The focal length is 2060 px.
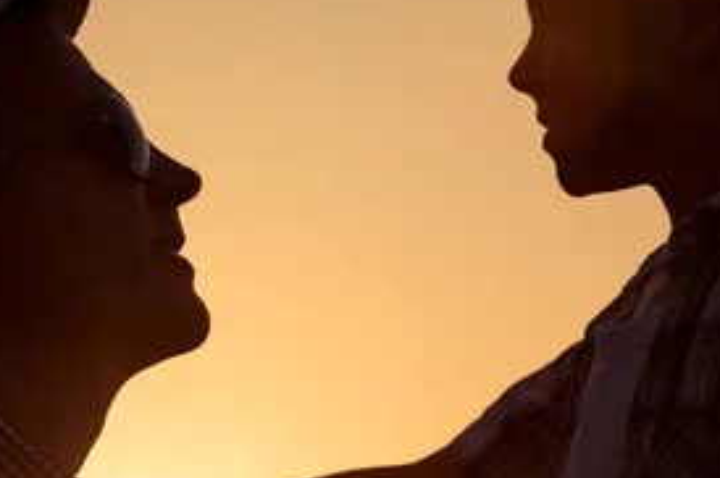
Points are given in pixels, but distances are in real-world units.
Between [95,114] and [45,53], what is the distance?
0.22 metres

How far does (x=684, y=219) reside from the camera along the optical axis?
5.14 meters

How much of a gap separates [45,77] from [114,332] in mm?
634

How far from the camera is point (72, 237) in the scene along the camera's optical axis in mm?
4592

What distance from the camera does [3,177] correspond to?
456 cm

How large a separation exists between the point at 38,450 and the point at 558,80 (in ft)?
6.16

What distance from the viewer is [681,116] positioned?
17.4 feet

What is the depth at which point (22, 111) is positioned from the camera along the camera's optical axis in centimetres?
464

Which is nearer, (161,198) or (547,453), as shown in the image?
(161,198)

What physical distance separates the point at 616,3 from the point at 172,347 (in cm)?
157

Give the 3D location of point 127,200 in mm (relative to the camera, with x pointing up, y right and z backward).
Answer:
(86, -525, -4670)

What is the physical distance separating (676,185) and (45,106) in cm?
166

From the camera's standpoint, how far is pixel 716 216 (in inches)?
196

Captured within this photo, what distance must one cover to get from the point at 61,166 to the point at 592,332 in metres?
1.59

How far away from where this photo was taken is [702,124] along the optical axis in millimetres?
5298

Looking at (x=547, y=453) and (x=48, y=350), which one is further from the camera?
(x=547, y=453)

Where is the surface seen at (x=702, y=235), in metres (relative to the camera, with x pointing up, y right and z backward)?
(0.01, 0.83, -5.00)

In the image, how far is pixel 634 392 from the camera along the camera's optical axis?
195 inches

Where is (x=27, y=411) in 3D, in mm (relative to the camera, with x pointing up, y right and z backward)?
(-365, -704, -4384)

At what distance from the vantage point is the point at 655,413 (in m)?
4.84
